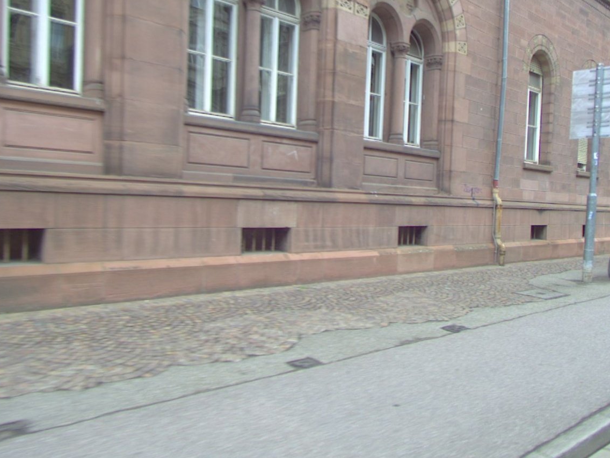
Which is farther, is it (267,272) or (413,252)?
(413,252)

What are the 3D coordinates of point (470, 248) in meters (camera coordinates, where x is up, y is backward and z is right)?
(-0.39, -11.19, 3.44)

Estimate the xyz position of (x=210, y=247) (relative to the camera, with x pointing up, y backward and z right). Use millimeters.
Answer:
(-240, -7125, -1268)

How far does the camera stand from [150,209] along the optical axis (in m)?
6.52

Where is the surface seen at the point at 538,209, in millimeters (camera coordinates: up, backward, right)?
(463, -13305, 5782)

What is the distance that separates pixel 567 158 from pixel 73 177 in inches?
510

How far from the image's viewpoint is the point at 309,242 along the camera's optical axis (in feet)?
27.2

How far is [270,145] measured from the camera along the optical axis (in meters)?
8.15

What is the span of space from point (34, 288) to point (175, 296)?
164cm

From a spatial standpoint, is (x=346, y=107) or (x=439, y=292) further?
(x=346, y=107)

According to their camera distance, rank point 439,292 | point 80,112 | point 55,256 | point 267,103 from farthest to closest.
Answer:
point 267,103 → point 439,292 → point 80,112 → point 55,256

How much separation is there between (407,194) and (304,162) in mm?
2423

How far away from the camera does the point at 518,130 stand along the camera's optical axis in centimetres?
1268

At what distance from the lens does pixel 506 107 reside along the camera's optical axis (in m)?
12.3

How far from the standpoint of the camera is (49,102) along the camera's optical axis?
235 inches

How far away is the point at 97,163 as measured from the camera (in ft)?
21.0

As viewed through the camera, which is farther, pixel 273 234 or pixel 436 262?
pixel 436 262

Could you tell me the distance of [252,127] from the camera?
7.83m

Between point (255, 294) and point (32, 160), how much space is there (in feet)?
10.1

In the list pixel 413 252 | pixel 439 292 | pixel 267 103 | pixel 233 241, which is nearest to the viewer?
pixel 233 241

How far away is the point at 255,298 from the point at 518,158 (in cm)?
864

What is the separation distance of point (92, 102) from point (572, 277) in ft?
28.7

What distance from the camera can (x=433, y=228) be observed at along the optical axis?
10435mm
